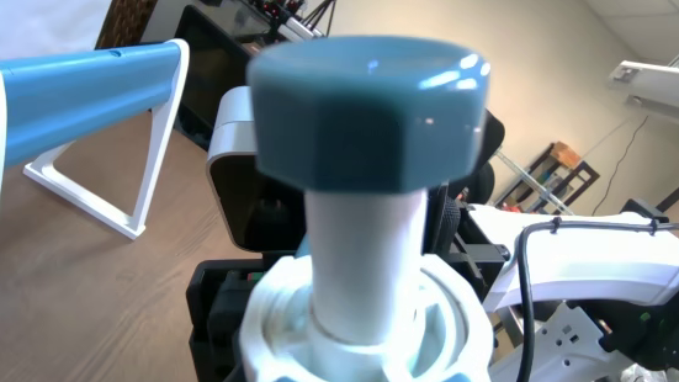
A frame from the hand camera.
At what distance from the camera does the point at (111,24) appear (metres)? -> Depth: 0.89 m.
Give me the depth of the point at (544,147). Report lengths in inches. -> Estimated at 164 in.
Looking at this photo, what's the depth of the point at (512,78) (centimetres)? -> It's about 399 cm away.
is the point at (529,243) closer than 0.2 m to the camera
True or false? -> false
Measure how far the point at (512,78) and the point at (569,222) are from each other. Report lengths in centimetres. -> ~417 cm
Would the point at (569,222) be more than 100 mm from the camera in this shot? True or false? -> true
